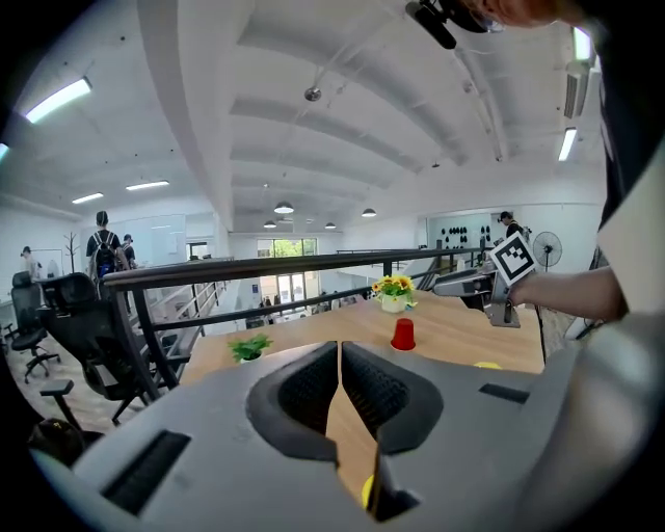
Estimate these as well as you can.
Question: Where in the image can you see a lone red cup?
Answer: (403, 335)

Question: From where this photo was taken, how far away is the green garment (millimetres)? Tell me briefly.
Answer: This photo doesn't show any green garment.

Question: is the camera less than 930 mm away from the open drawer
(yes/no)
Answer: I can't spot any open drawer.

